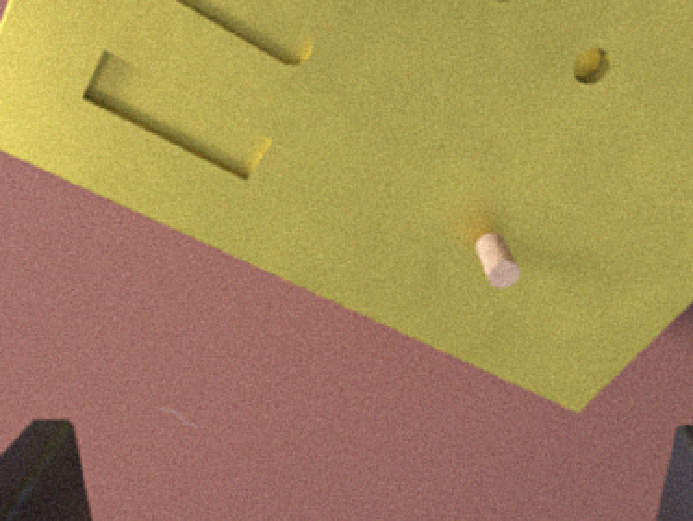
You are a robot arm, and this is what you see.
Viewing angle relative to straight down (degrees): 34 degrees
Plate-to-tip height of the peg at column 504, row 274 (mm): 14 mm
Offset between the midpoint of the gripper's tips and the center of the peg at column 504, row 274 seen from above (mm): 45 mm
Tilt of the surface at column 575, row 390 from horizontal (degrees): 0 degrees
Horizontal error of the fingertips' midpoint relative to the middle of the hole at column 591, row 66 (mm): 70 mm
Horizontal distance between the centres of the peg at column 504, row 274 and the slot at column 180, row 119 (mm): 89 mm
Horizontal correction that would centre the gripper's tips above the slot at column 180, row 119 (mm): 44 mm
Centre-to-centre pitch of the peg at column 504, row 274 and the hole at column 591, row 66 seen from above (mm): 55 mm
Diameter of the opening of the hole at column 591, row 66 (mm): 9 mm
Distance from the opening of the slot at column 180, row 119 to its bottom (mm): 3 mm
